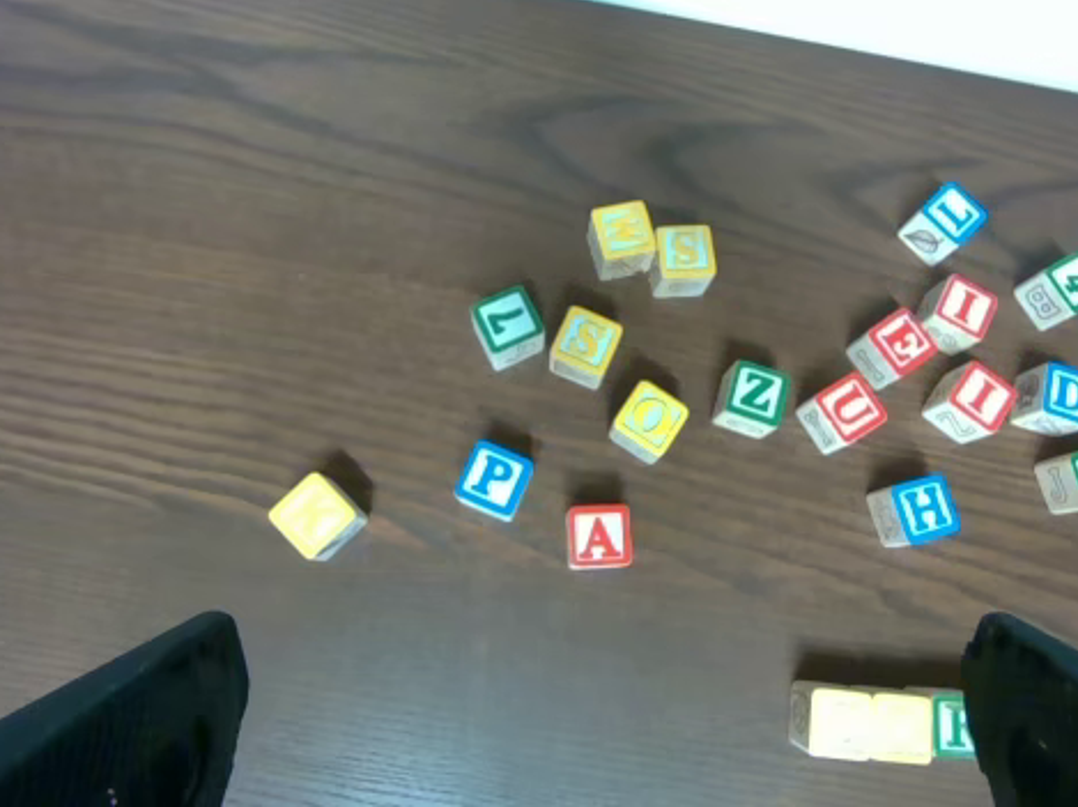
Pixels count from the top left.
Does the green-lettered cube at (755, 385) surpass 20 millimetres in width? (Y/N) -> Y
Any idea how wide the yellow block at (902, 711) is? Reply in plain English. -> The yellow block at (902, 711) is roughly 29 millimetres across.
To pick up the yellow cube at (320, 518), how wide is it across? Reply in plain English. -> A grasp on the yellow cube at (320, 518) requires a jaw opening of about 35 millimetres.
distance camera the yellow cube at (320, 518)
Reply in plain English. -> The estimated depth of the yellow cube at (320, 518) from the camera is 351 millimetres.
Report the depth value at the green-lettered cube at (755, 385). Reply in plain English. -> The green-lettered cube at (755, 385) sits 387 millimetres from the camera.
